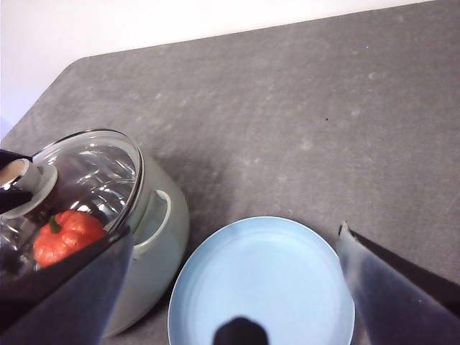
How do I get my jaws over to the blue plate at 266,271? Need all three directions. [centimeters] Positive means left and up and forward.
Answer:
-3.6, -17.4, 19.7
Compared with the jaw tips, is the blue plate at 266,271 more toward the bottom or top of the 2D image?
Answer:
bottom
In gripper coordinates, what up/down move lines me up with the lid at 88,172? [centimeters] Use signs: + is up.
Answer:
-9.3
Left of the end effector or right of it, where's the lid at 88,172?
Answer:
left
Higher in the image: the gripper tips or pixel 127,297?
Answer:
the gripper tips
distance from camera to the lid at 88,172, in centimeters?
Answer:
45.2
